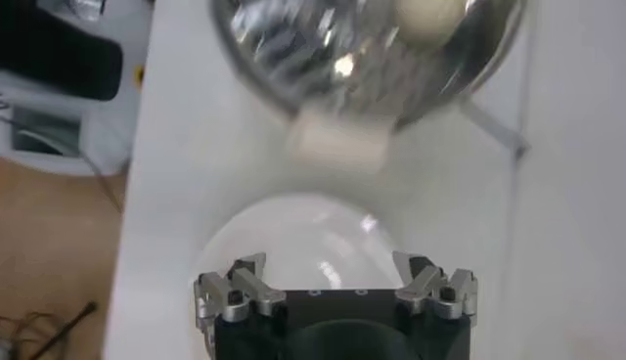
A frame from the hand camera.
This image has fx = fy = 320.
### In terms of distance from the camera, does the spot at x=270, y=239 exceed the spot at x=507, y=67?
no

### Estimate the distance from the camera to the spot at x=454, y=318.
around 14.4 centimetres

### Compared to the spot at x=142, y=263, how much farther from the lens is the spot at x=466, y=267?
around 8.4 centimetres

### From the camera, how far is the spot at x=317, y=295?
around 16.0 centimetres

### depth from camera for the spot at x=417, y=157
around 50.6 centimetres

